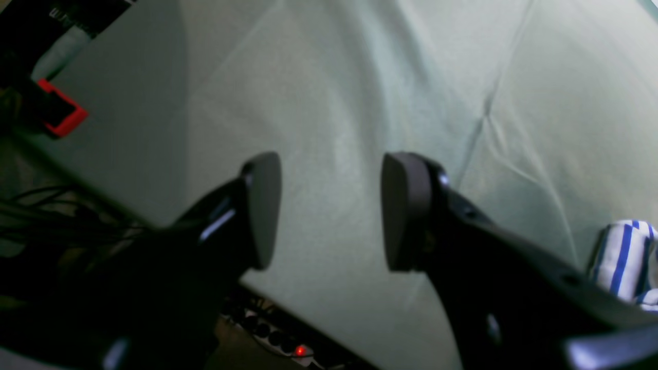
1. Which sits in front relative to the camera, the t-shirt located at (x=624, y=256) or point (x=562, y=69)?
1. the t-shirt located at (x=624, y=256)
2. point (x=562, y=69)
1
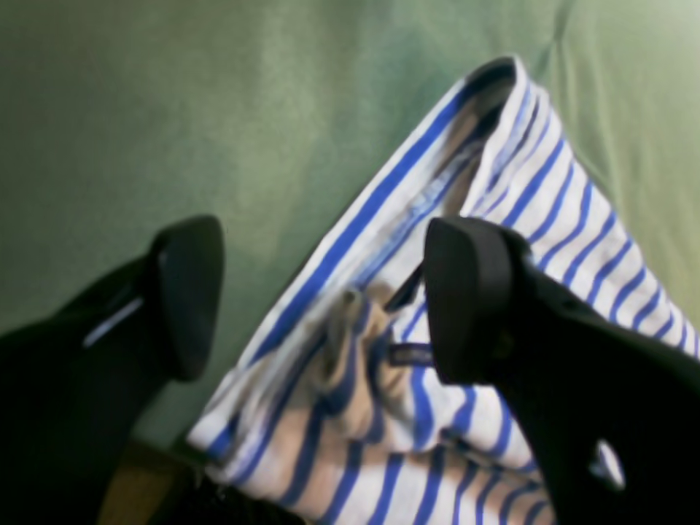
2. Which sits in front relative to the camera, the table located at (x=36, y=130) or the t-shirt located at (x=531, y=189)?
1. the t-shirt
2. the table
2
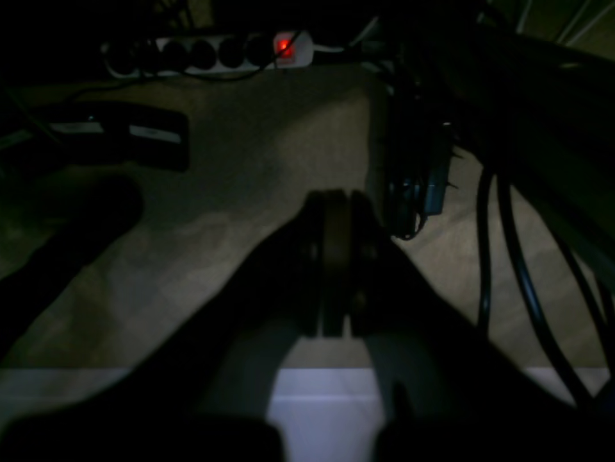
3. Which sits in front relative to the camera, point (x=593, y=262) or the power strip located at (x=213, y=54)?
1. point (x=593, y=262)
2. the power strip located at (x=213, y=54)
1
